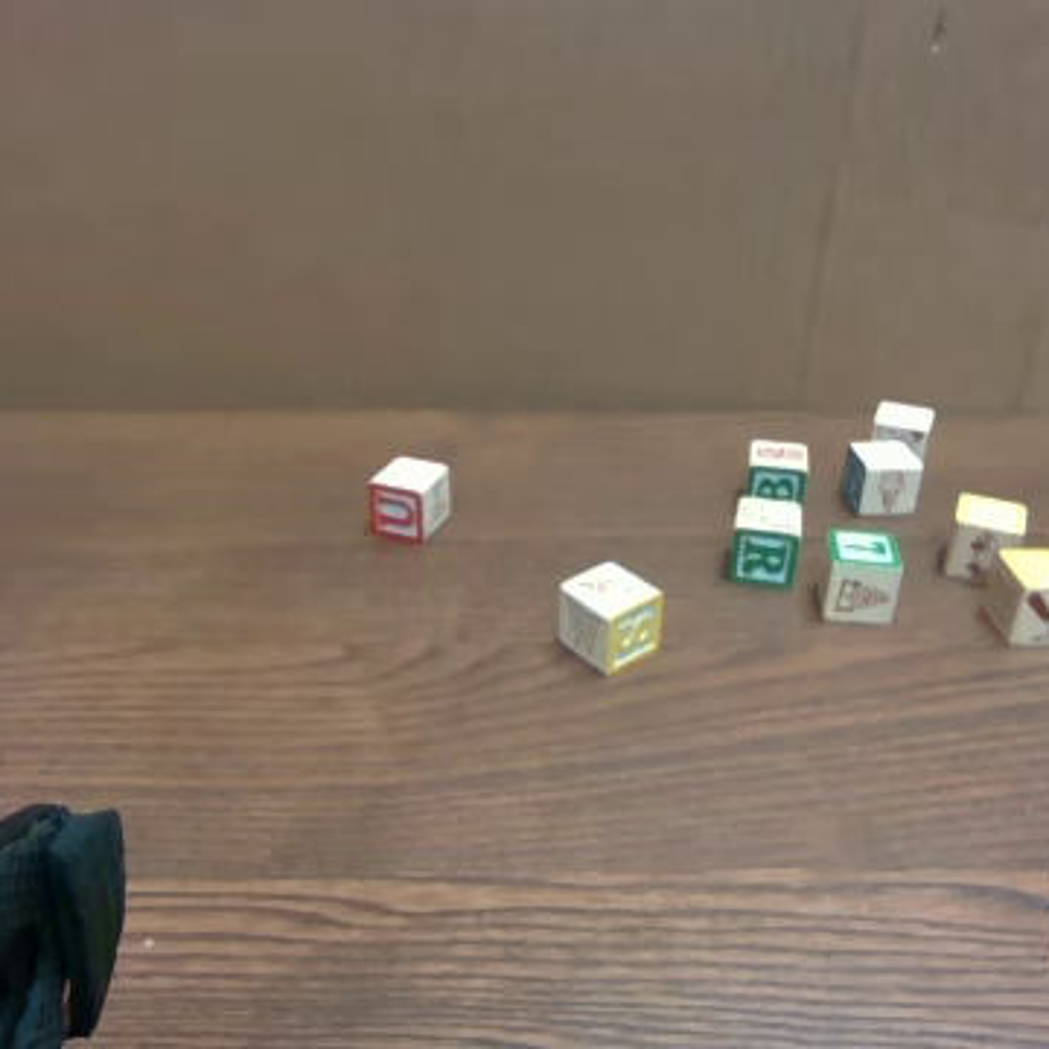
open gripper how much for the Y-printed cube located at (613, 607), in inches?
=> Probably around 1.7 inches.
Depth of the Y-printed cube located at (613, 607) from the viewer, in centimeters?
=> 37.8 centimeters from the camera.
